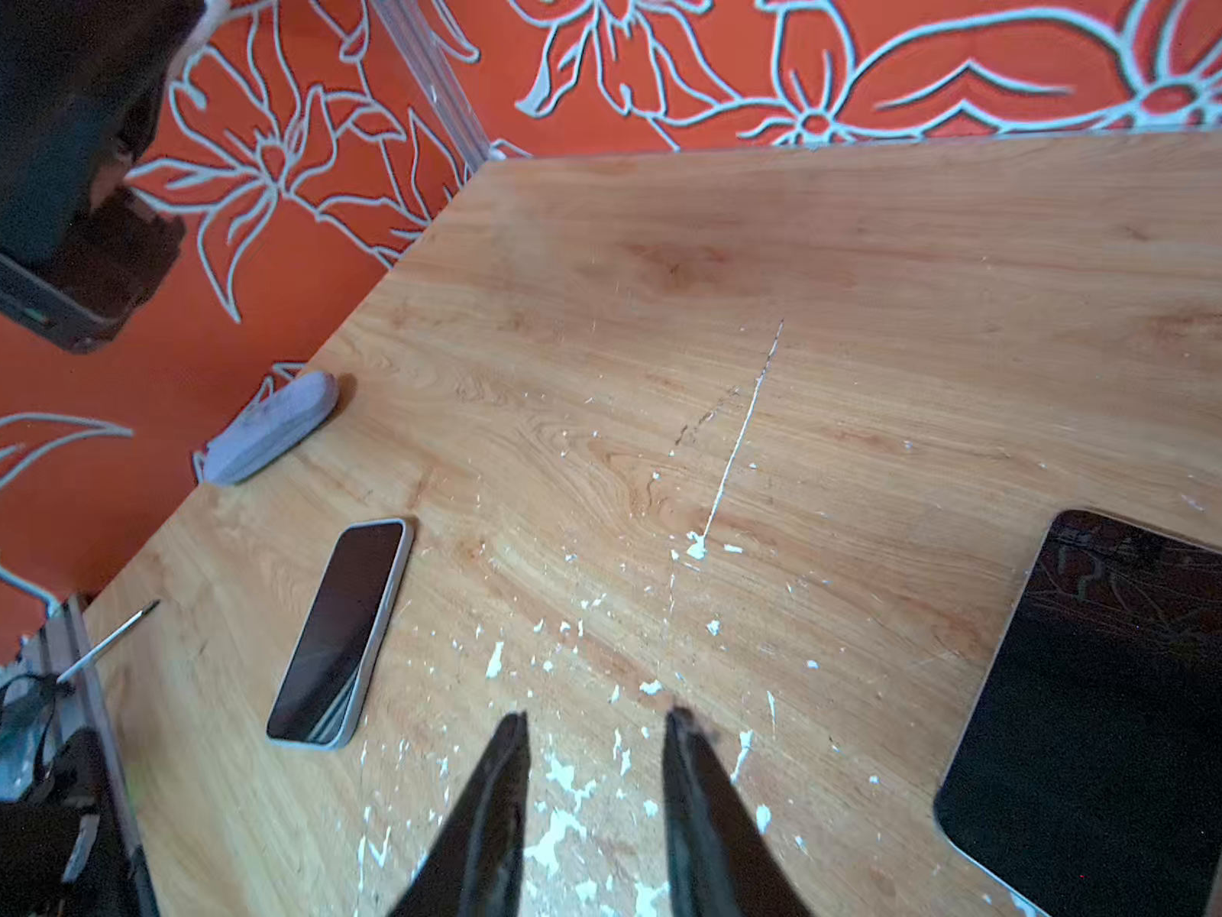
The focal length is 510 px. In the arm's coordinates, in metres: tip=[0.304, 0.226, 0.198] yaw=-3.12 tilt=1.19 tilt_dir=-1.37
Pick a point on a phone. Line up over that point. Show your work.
Phone: at (1111, 716)
Spot straight below the gripper: (761, 824)
Offset right in the image ≈ 0.138 m
Offset up in the image ≈ 0.026 m
Image right, in the arm's axes = (cos(yaw), sin(yaw)) = (cos(-3.12), sin(-3.12)) = (-1.000, -0.022)
Image up, in the arm's axes = (-sin(yaw), cos(yaw)) = (0.022, -1.000)
Move = offset right × image right + offset up × image up = 0.138 × (-1.000, -0.022) + 0.026 × (0.022, -1.000) = (-0.137, -0.029) m
New position = tip + move = (0.304, 0.226) + (-0.137, -0.029) = (0.167, 0.197) m
Distance to move = √((-0.137)² + (-0.029)²) = 0.140 m
Lined up before moving (within 0.02 m)? 0.140 ≥ 0.02, so no
